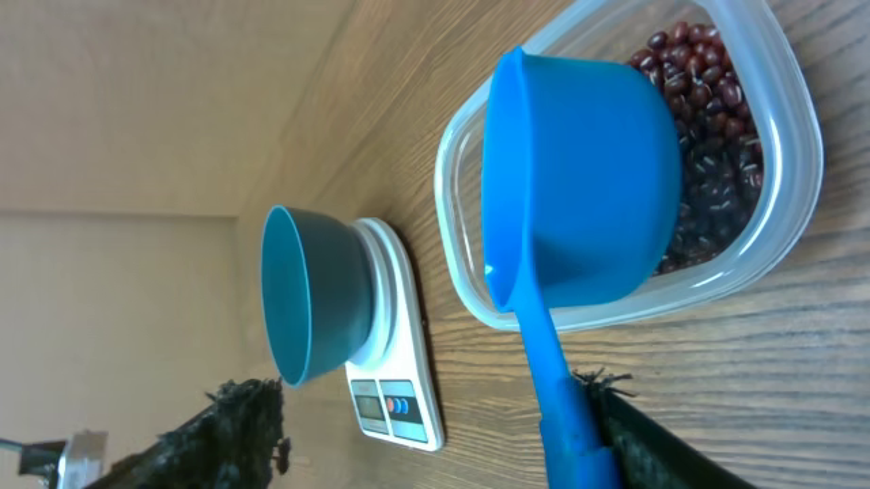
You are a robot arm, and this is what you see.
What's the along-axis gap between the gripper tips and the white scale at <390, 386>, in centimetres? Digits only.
25

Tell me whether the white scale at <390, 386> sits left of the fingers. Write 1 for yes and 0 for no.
1

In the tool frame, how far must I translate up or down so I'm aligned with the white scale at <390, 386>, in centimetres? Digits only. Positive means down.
22

